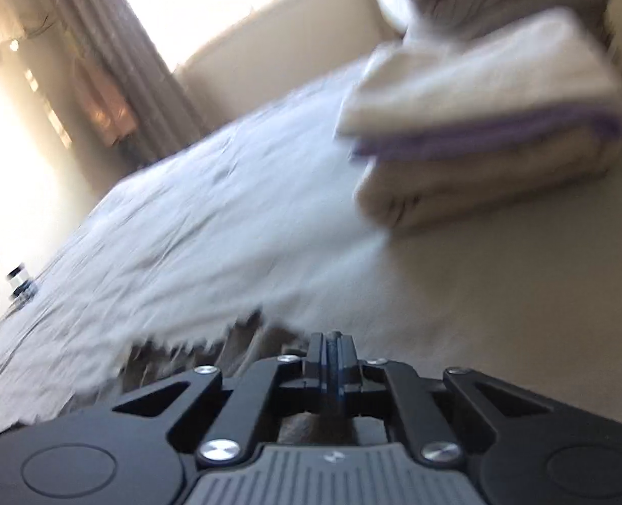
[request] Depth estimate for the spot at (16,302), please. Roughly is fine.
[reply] 105 cm
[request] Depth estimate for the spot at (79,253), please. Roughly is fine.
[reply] 101 cm
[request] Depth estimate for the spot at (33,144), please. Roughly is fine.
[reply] 191 cm
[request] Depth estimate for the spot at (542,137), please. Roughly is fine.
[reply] 18 cm
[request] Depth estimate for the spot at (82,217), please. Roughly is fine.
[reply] 219 cm
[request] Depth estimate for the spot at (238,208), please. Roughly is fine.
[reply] 52 cm
